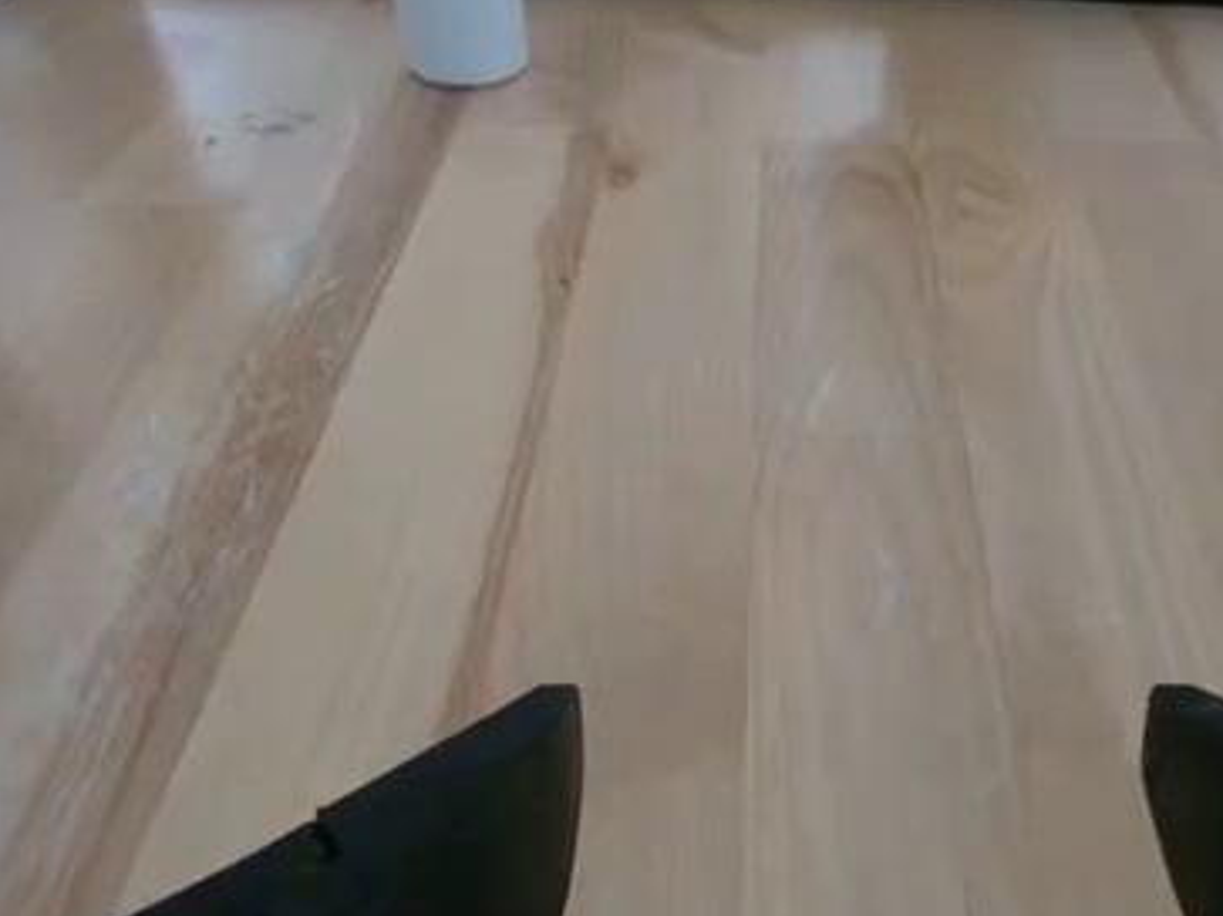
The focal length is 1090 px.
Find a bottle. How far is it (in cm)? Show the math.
Location: (453, 31)
Opposite edges: (394, 11), (518, 1)
Span in pixels = sqrt((518 - 394)^2 + (11 - 1)^2) = 124 px
Real span ≈ 3.9 cm
Depth = focal length * real span / span in pixels = 1090 * 3.9 / 124 = 34.3 cm
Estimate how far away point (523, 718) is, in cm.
9.6
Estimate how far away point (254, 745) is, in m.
0.182
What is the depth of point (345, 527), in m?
0.218
